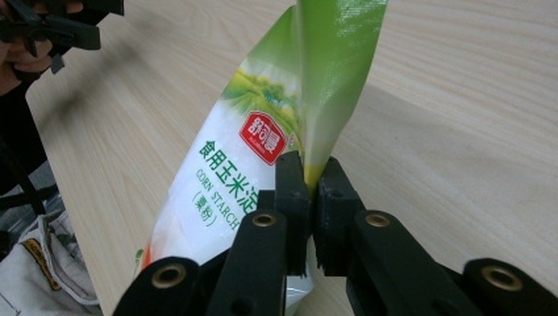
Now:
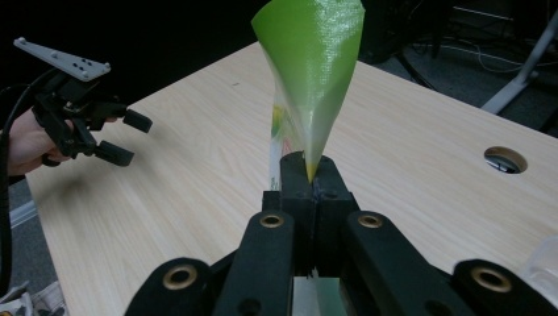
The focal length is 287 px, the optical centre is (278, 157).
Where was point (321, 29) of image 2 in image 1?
moved
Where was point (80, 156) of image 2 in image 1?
[74, 72]
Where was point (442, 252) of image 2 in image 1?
out of view
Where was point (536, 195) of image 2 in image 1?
out of view
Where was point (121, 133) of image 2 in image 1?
[112, 38]
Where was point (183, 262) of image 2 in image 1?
on the gripper
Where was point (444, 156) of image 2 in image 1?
out of view
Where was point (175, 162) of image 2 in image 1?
[170, 53]
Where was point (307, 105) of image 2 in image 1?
moved
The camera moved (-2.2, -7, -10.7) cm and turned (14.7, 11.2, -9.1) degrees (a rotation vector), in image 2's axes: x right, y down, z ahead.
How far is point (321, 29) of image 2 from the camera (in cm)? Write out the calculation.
In image 1: it moved, so can't triangulate
Depth ≈ 9.2 cm
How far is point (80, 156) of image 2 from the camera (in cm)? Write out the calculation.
In image 1: (74, 72)
Lens distortion: small
Corrected for the turn = (74, 72) rotated by (-14.7, -11.2, 9.1) degrees = (5, 101)
Shift in x = 5 − 80 = -75 px
Pixels from centre = 5 − 278 = -273 px
Depth = (focal length × move right − pixels from centre × move ahead) ÷ shift = (287 × (-2.2) − (-273) × (-10.7)) ÷ (-75) = (-631.4 − 2921.1) ÷ (-75) = -3552.5 ÷ (-75) = 47.4 cm
